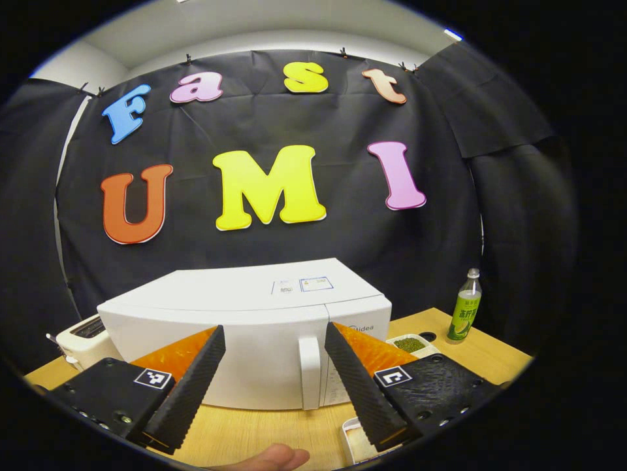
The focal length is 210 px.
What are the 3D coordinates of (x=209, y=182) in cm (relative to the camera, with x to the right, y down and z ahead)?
(-33.7, -20.3, 61.2)

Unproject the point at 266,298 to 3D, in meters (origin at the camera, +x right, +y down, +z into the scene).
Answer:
(-0.061, 0.097, 0.266)

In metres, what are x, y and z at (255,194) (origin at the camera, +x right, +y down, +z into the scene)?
(-0.184, -0.152, 0.647)

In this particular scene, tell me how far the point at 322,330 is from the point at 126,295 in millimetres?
335

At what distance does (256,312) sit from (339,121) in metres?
0.806

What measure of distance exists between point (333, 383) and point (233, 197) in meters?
0.626

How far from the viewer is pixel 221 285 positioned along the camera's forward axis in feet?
1.096

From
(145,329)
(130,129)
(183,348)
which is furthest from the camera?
(130,129)

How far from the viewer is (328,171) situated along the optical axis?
0.695 meters

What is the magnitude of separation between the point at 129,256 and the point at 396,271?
0.959 m

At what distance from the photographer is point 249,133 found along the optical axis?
64.8cm

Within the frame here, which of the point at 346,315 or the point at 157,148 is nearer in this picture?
the point at 346,315

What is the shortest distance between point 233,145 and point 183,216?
0.334 meters

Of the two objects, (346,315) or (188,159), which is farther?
(188,159)

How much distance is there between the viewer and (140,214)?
529 millimetres

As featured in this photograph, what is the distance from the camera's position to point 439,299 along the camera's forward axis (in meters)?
0.737

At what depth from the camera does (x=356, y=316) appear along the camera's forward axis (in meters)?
0.213

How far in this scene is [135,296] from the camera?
0.241 meters

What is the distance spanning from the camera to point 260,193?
65.1cm

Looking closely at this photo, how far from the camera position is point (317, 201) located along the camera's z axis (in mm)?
682

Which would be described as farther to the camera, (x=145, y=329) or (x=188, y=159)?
(x=188, y=159)

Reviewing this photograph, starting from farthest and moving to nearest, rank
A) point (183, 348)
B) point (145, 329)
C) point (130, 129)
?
1. point (130, 129)
2. point (145, 329)
3. point (183, 348)

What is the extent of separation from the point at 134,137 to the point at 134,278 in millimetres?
628
